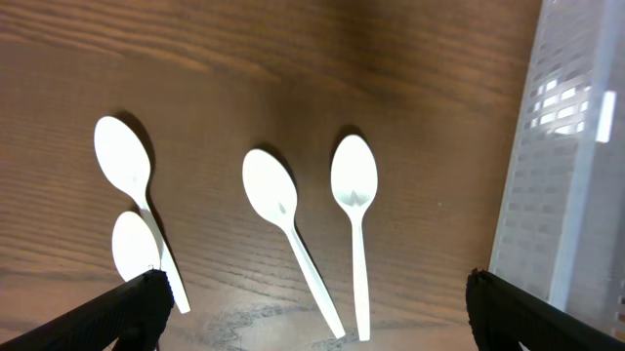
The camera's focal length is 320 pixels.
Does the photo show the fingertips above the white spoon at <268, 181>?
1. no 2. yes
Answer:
1. no
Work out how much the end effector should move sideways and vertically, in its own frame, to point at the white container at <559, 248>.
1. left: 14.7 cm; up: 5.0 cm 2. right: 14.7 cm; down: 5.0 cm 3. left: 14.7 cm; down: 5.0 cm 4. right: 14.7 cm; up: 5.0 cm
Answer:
2. right: 14.7 cm; down: 5.0 cm
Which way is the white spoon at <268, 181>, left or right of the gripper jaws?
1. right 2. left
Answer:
2. left
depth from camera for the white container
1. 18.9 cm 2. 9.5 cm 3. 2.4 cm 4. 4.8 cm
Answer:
1. 18.9 cm
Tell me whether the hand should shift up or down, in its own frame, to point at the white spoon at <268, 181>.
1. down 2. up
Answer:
1. down
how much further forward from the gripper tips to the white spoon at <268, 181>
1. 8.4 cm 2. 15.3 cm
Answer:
2. 15.3 cm
